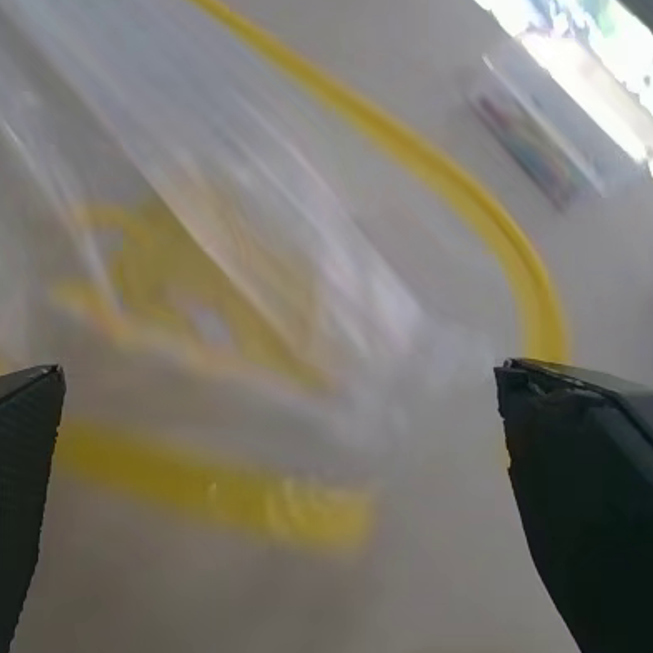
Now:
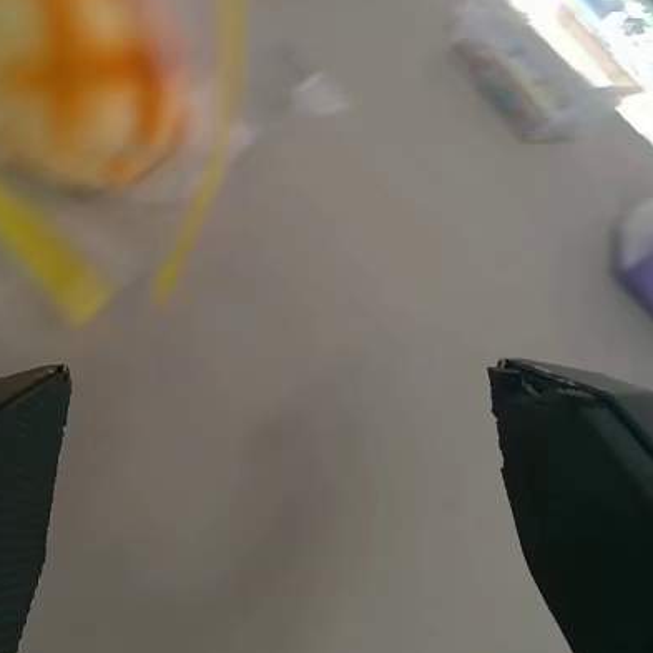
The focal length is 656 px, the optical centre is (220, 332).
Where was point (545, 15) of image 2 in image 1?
[567, 68]
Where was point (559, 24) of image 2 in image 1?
[581, 76]
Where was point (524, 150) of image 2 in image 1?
[559, 220]
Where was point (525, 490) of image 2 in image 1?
on the gripper
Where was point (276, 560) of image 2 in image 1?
out of view
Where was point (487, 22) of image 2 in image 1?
[509, 74]
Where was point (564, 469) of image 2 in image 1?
on the gripper
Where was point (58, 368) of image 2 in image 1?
on the gripper
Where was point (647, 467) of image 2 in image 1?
on the gripper
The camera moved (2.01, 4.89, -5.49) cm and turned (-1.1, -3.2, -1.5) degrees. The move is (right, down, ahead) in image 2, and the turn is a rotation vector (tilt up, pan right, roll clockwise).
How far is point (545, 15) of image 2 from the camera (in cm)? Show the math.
Match in image 1: (567, 68)
Lens distortion: small
With the camera's turn undone = (567, 68) rotated by (1.1, 3.2, 1.5) degrees = (626, 54)
Disparity in x = 626 - 545 = 81 px
Pixels from centre = 626 - 220 = 406 px
Depth = (focal length · move right - pixels from centre · move ahead) / disparity = (656 · 2.01 - 406 · (-5.49)) / 81 = (1318.56 - (-2228.94)) / 81 = 3547.5 / 81 = 43.8 cm
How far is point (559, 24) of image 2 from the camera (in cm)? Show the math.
Match in image 1: (581, 76)
Lens distortion: too large to triangulate
Depth by eye ≈ 44.3 cm
